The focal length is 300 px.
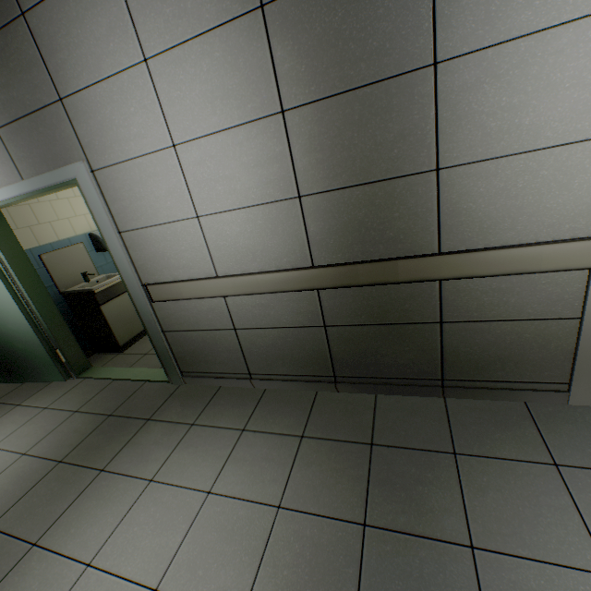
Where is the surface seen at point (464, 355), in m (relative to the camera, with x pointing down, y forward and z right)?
(0.42, 2.06, 1.17)

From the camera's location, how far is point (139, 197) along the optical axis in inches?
90.2

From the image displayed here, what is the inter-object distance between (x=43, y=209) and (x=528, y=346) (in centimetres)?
531

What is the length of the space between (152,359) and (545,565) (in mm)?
3817

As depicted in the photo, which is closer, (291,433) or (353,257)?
(353,257)

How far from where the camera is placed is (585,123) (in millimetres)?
1381

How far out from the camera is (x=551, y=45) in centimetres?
131

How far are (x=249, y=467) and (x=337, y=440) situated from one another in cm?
64

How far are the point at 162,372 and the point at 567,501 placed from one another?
11.3ft

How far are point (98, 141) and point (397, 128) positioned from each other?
6.93ft

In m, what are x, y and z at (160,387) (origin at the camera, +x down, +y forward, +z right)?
(0.98, 3.15, -1.44)

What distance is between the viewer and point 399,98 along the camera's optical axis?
1548mm

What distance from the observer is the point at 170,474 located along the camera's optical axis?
213 centimetres

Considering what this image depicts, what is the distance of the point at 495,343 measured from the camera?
77.0 inches

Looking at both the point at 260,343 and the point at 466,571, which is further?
the point at 260,343

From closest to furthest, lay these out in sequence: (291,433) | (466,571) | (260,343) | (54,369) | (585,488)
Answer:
(466,571) → (585,488) → (291,433) → (260,343) → (54,369)

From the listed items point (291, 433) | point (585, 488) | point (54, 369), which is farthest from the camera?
point (54, 369)

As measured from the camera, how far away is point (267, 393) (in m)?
2.70

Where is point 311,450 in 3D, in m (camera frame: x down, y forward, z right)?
(1.08, 2.06, 0.11)

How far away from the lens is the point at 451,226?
5.69ft

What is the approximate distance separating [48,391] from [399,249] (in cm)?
426

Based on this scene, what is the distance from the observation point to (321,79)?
5.30 feet

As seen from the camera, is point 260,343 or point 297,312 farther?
point 260,343
